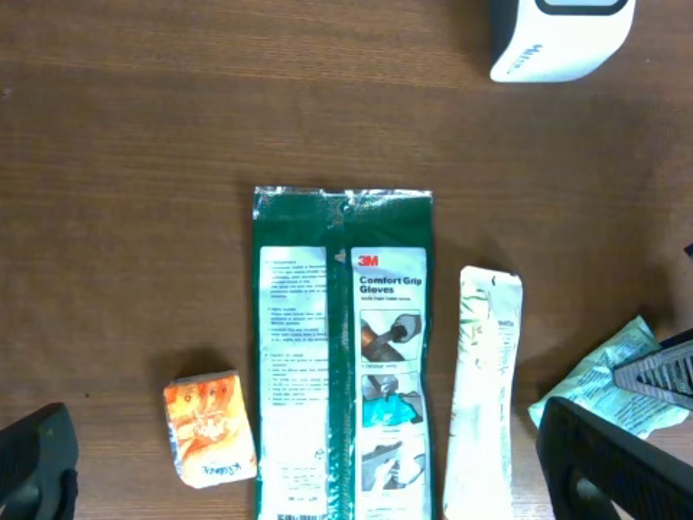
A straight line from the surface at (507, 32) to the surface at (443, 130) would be 3.3 in long.
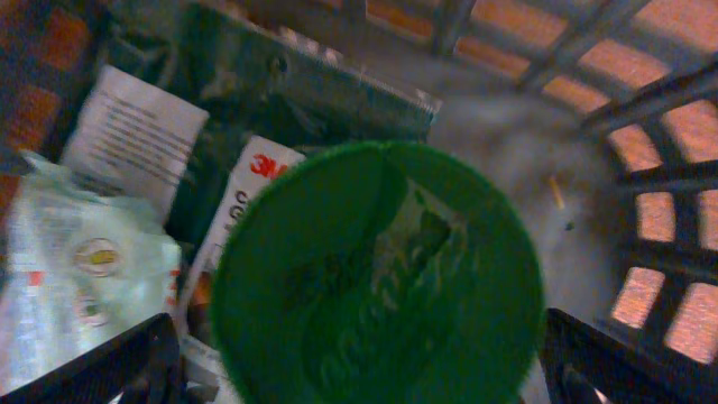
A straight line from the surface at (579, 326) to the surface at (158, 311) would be 5.2 in long.
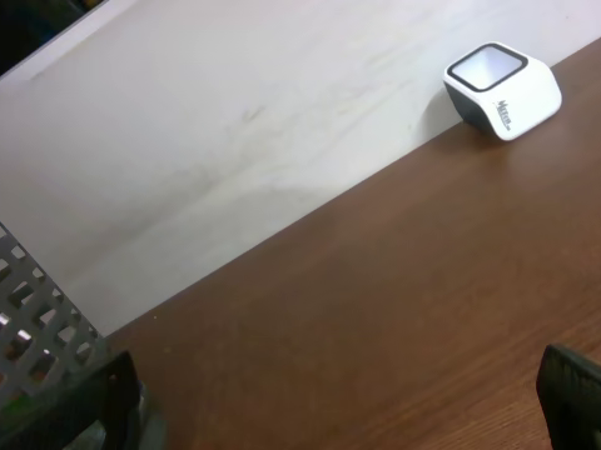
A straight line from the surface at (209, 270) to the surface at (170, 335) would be 5.2 in long.
